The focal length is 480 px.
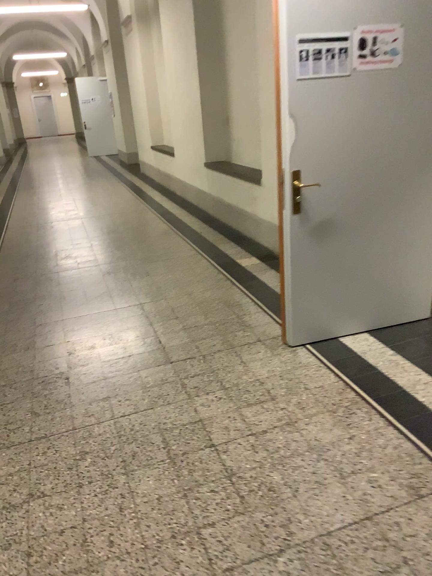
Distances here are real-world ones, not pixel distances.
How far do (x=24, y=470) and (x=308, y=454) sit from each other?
1.24m

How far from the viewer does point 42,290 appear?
4148mm

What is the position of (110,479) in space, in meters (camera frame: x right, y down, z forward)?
(-0.44, 0.83, 2.01)

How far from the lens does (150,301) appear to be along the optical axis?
12.3 feet

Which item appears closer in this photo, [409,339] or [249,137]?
[409,339]

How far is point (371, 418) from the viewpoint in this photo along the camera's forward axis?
2.24m

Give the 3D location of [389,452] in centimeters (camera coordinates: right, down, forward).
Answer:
(74, 72, 203)

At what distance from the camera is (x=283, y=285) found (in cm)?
277

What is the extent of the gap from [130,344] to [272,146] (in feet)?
7.86

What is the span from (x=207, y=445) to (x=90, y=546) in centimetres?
65

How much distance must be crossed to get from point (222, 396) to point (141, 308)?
1.34 metres

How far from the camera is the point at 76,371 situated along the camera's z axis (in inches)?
112

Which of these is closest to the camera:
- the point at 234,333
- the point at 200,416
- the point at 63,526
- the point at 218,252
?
the point at 63,526

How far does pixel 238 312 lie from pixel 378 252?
3.49ft

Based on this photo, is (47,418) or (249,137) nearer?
(47,418)

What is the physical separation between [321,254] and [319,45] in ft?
3.59

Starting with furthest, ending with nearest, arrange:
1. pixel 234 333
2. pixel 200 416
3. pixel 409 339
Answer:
pixel 234 333 → pixel 409 339 → pixel 200 416

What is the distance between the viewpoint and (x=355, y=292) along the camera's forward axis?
9.59 ft

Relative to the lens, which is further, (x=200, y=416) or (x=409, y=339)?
(x=409, y=339)

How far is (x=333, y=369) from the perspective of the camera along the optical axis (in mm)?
2656

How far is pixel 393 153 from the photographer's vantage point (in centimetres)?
268

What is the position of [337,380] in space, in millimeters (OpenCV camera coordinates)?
(656, 528, 2557)

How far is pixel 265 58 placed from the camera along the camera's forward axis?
420cm
